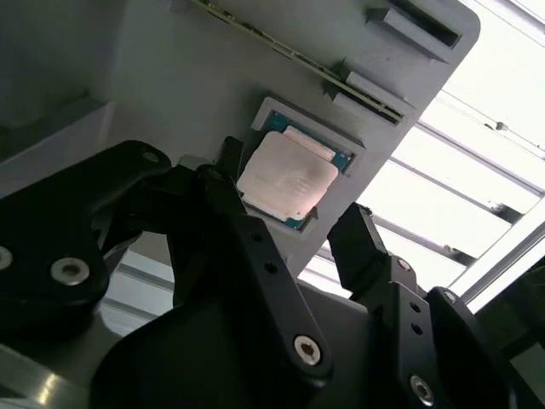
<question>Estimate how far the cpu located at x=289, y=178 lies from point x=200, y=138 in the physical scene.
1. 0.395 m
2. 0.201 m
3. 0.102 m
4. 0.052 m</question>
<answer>4</answer>
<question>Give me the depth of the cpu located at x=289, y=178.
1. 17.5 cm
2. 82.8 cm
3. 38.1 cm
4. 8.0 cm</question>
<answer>1</answer>
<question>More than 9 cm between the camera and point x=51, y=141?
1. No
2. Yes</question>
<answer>2</answer>
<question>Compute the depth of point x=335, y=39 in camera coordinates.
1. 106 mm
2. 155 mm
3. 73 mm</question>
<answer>2</answer>
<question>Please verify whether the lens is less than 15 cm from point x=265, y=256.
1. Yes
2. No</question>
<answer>1</answer>
